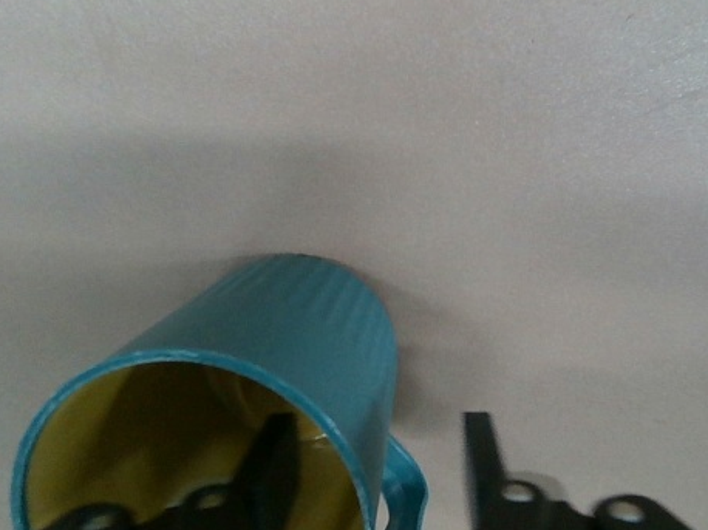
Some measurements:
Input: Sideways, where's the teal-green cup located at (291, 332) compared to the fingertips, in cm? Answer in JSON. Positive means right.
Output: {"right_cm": -2.0}
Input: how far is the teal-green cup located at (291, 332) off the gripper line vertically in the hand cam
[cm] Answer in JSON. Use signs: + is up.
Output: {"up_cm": 3.5}
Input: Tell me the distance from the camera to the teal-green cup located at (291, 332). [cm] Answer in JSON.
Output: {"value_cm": 14.7}
